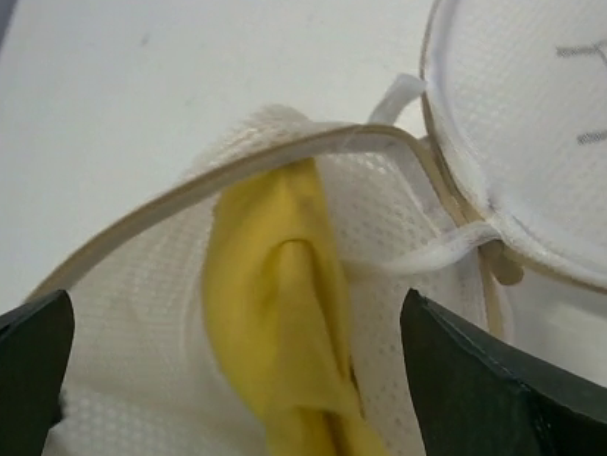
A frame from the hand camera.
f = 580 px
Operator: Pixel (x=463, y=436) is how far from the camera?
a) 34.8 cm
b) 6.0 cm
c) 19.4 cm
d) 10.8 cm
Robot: d)
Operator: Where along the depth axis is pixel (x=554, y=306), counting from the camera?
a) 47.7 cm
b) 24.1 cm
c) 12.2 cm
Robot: b)
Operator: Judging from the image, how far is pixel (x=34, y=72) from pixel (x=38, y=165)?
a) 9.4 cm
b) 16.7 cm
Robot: a)
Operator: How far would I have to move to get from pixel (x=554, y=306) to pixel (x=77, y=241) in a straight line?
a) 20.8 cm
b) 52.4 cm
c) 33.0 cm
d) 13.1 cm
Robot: c)
